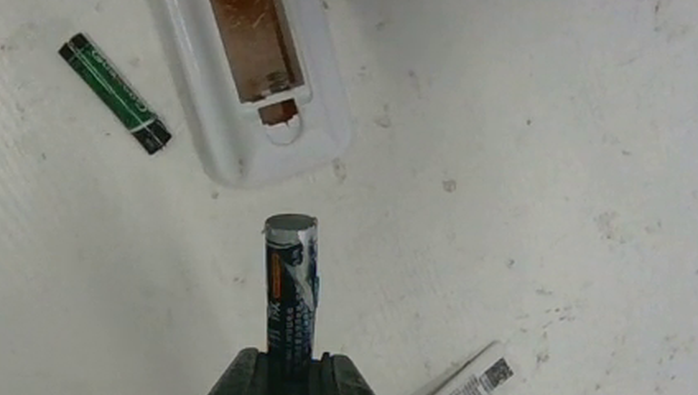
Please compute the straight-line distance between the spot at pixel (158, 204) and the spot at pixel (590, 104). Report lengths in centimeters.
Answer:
17.0
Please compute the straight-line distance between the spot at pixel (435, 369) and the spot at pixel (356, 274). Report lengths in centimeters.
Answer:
5.6
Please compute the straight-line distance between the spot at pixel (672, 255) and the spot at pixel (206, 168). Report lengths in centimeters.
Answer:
20.5
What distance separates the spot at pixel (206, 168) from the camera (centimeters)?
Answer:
24.7
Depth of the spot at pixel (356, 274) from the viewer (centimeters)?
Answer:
27.3
